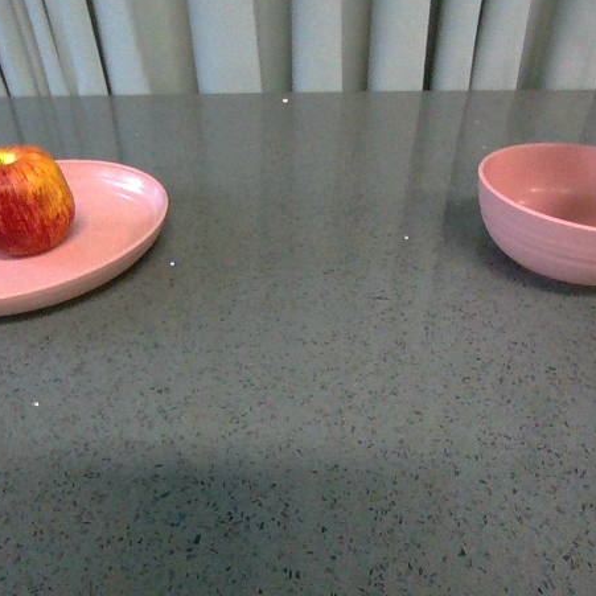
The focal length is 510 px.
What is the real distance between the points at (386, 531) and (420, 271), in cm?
18.8
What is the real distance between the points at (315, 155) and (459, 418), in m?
0.34
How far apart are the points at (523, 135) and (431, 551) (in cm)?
50.7
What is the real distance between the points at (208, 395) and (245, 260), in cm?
12.5
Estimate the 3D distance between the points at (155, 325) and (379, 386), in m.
0.13
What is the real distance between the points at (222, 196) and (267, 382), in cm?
22.3
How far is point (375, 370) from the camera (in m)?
0.27
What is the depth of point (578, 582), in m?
0.18
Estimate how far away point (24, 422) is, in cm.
24.1
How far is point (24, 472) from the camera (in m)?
0.22
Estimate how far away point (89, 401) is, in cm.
25.2
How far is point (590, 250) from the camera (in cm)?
29.2
